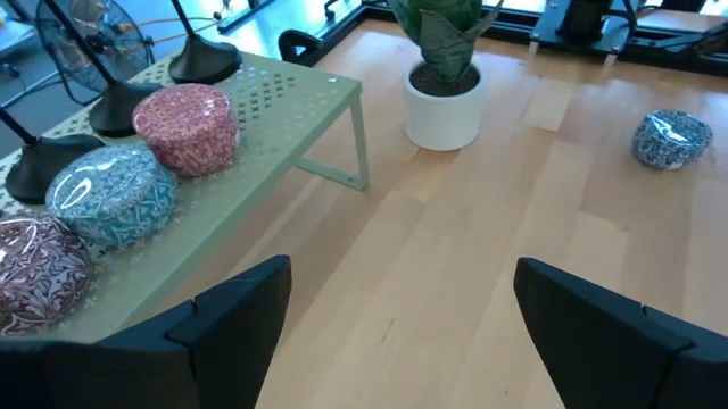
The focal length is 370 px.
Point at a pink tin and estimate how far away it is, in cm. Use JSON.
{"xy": [185, 123], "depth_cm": 23.3}
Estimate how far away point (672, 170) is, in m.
0.397
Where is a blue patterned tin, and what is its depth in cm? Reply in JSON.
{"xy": [109, 197], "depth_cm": 20.2}
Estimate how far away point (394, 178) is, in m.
0.430
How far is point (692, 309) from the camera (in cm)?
30.5
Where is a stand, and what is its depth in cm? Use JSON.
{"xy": [49, 153], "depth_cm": 25.6}
